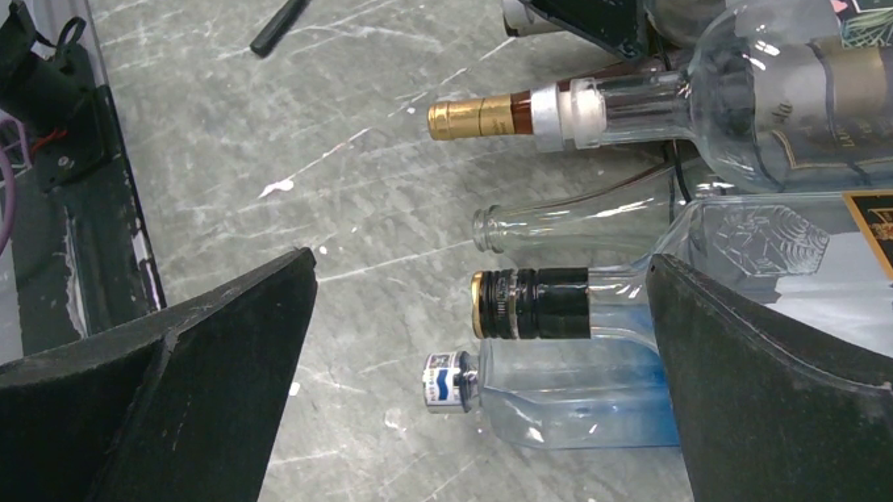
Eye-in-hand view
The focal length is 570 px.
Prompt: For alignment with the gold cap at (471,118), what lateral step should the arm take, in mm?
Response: 15 mm to the left.

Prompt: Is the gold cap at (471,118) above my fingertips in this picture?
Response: Yes.

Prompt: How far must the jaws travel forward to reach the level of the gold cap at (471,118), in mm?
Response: 223 mm.

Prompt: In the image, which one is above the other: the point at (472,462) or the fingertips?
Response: The fingertips.

